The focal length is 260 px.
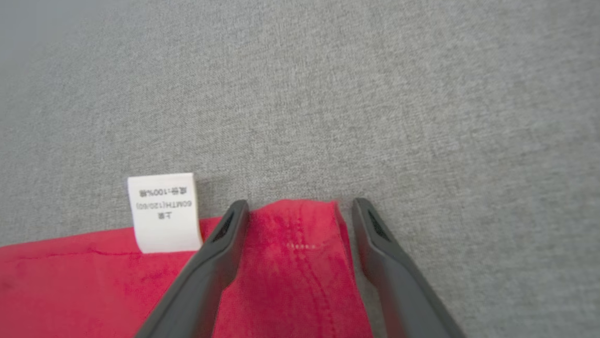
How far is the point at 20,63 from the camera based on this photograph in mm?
243

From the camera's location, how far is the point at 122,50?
0.175 m

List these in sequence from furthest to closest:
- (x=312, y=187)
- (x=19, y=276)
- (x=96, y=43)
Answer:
(x=96, y=43), (x=19, y=276), (x=312, y=187)

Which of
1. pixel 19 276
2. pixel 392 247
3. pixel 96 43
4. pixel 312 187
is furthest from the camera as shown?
pixel 96 43

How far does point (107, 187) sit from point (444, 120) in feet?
0.521

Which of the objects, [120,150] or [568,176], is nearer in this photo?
[568,176]

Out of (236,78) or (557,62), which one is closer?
(557,62)

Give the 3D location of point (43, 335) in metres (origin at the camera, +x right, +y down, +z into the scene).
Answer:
(-0.124, 0.080, 0.113)

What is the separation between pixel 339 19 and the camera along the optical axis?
12.4cm

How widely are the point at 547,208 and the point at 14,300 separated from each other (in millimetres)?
240

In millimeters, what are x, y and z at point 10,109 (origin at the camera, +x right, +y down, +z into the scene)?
(-242, -50, 205)

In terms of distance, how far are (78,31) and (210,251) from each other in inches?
10.31

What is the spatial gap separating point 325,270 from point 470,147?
65mm

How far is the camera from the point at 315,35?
12.4 centimetres

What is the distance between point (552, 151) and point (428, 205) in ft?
0.139

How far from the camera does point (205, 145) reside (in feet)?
0.395

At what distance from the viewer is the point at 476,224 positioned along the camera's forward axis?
0.081m

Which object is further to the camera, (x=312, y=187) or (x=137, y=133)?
(x=137, y=133)

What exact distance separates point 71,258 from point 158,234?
66 mm

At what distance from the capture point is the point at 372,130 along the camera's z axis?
0.328ft

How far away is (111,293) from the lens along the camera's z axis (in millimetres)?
108

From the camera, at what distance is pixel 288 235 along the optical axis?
9.3 cm

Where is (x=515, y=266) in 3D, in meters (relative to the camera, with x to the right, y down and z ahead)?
(0.065, 0.029, 0.075)
